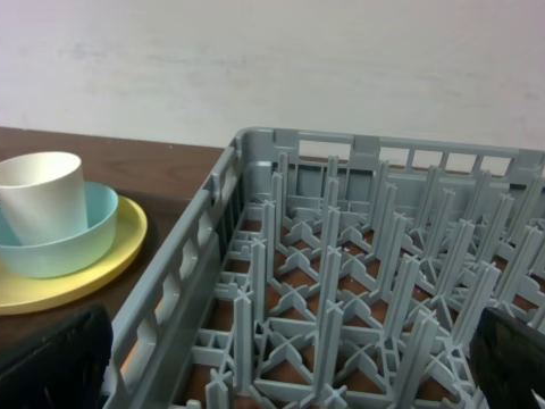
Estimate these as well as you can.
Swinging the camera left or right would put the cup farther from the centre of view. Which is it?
Right.
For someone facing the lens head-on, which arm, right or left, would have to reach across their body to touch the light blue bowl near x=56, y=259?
Left.
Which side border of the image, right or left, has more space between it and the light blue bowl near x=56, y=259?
Right.
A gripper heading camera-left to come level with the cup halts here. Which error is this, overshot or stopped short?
Stopped short.
